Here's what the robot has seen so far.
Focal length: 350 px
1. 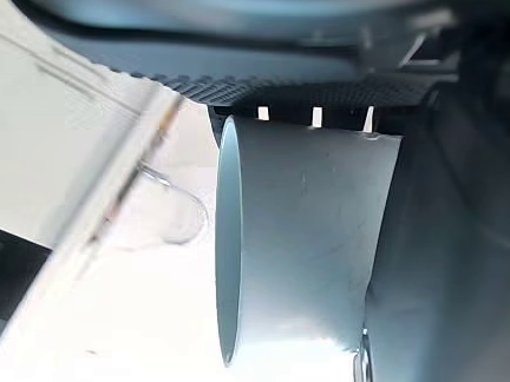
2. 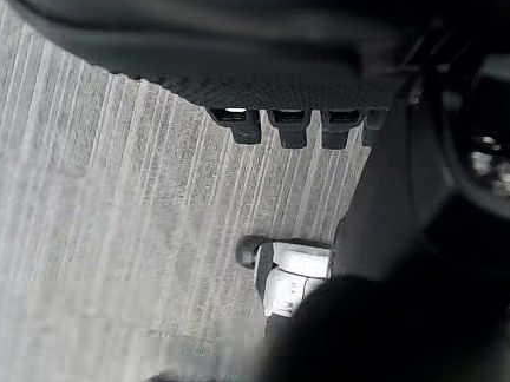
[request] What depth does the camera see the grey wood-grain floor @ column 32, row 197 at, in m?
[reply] 0.656
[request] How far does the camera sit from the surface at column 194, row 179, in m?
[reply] 0.636
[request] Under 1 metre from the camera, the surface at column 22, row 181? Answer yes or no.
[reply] yes
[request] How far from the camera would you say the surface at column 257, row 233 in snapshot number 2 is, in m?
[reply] 0.631
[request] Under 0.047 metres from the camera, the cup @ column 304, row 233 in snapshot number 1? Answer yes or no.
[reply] no
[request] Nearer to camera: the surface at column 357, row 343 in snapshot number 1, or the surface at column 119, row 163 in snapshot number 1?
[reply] surface at column 357, row 343 in snapshot number 1
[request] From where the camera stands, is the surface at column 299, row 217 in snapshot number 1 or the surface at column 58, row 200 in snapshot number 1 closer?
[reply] surface at column 299, row 217 in snapshot number 1
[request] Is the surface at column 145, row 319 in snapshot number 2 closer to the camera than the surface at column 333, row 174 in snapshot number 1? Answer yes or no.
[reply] no
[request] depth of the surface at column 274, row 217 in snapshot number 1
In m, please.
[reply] 0.086
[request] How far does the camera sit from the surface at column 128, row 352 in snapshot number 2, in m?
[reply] 0.655
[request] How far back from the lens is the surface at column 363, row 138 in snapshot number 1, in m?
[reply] 0.100
